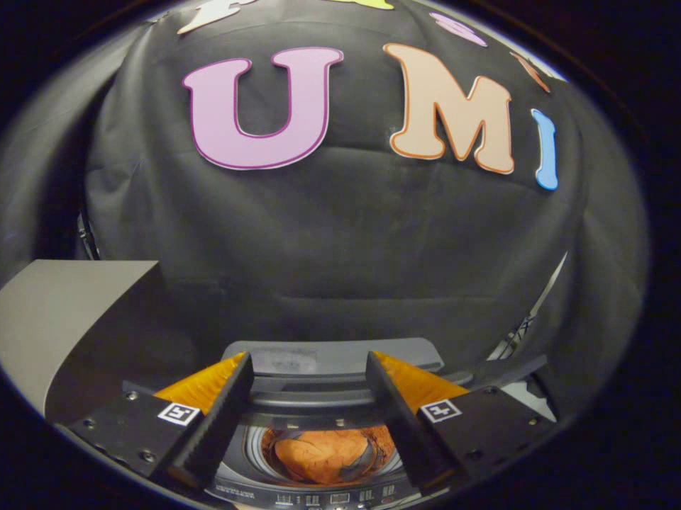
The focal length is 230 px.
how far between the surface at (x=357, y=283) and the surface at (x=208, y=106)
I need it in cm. That's roughly 52.9 centimetres.
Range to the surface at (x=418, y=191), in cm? I'd say 42.8 centimetres.
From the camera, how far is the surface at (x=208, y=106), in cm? That's 30.1 centimetres.
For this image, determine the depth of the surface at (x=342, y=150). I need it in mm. Around 382 millimetres.
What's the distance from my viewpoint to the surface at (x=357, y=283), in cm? That's 50.2 centimetres.
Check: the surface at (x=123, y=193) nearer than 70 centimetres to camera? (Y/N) Y.
